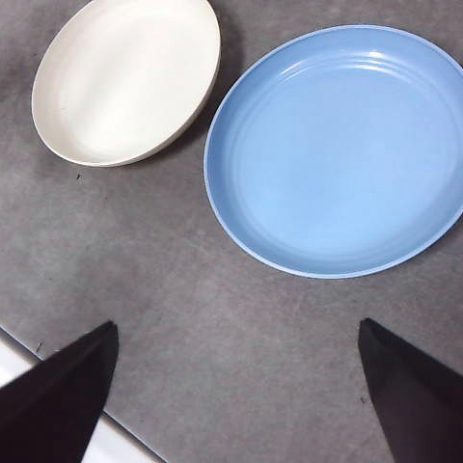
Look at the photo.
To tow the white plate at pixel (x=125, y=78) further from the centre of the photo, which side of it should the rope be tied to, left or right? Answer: left
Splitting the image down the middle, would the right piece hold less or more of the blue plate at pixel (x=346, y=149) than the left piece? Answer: more
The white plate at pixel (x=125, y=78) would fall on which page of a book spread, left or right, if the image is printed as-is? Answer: left
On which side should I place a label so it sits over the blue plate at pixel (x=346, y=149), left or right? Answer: right
